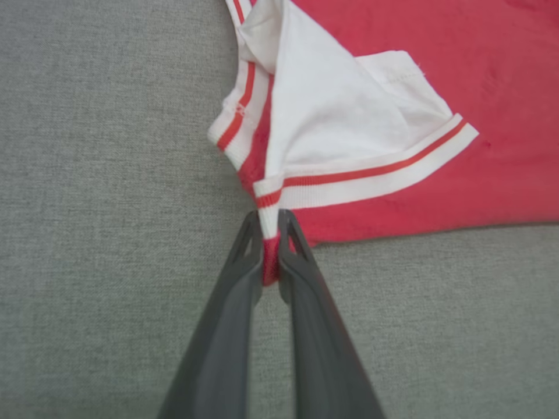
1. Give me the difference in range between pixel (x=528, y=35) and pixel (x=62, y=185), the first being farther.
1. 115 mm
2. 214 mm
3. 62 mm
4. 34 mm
1
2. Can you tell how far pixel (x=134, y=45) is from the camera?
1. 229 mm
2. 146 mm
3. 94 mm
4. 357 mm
2
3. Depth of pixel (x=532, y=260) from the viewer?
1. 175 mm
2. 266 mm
1
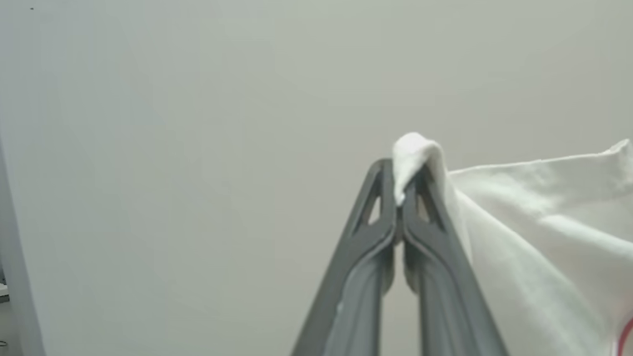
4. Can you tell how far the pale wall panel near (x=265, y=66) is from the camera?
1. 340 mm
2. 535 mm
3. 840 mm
2
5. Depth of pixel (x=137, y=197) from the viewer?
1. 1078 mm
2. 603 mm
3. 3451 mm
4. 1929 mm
2
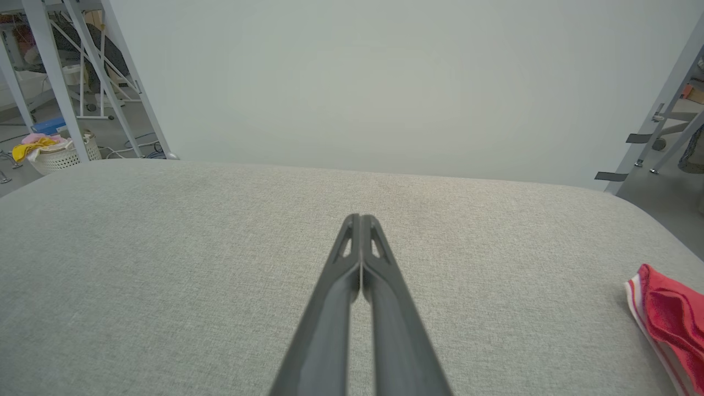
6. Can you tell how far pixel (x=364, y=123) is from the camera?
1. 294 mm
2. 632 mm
2
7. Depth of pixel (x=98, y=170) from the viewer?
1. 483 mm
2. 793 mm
1
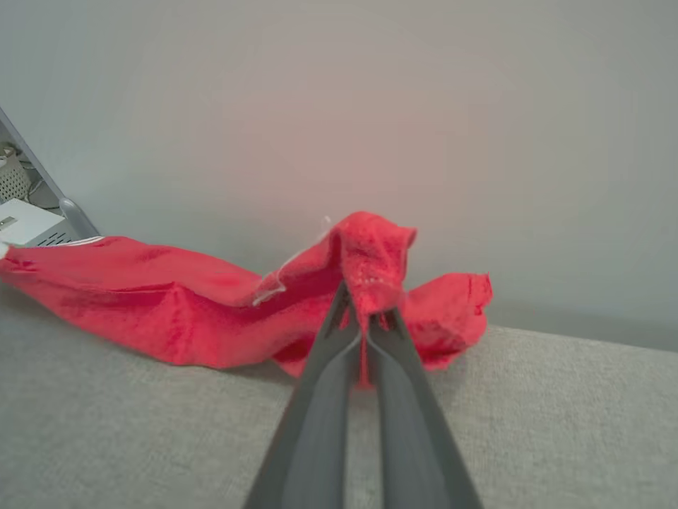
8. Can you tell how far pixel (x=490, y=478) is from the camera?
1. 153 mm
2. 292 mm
1
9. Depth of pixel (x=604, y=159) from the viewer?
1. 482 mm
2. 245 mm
2
